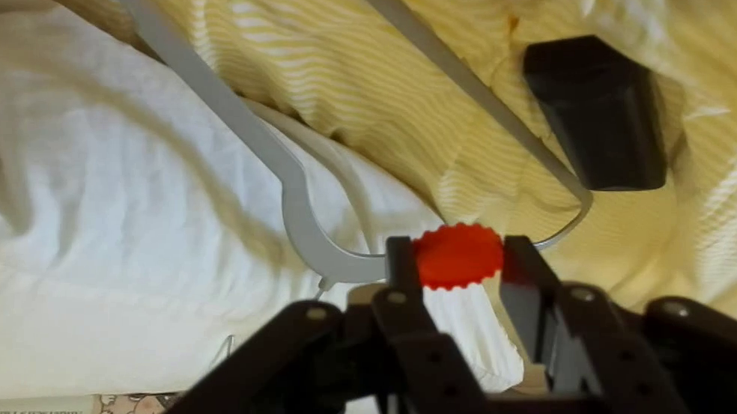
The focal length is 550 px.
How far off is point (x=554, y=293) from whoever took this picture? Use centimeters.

It's about 13.1 centimeters away.

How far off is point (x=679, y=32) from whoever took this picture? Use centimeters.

It's about 18.4 centimeters away.

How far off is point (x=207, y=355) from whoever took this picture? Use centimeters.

It's about 31.7 centimeters away.

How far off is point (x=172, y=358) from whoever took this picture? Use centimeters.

It's about 29.7 centimeters away.

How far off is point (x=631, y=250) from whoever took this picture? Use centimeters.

It's about 52.9 centimeters away.

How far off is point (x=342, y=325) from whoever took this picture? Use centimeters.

It's about 12.1 centimeters away.

